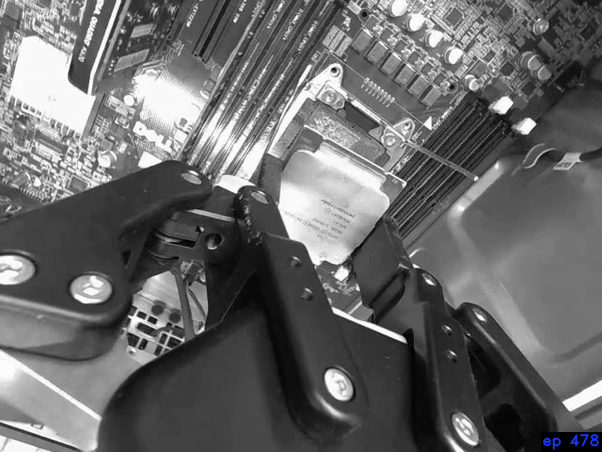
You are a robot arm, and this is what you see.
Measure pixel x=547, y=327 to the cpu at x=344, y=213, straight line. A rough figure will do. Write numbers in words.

Ten centimetres

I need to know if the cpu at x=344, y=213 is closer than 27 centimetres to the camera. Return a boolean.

True

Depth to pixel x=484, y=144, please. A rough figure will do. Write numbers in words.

Twenty-three centimetres

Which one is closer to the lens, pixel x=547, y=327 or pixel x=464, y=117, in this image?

Pixel x=547, y=327

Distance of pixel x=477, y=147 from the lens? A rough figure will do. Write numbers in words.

Twenty-three centimetres

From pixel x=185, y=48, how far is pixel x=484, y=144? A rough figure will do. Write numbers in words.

Nineteen centimetres

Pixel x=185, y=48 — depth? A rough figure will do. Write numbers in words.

Twenty-one centimetres

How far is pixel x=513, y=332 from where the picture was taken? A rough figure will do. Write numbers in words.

Seventeen centimetres

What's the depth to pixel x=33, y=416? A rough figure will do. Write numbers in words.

Six centimetres

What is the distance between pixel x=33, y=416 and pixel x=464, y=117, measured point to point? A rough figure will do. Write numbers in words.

Twenty-four centimetres

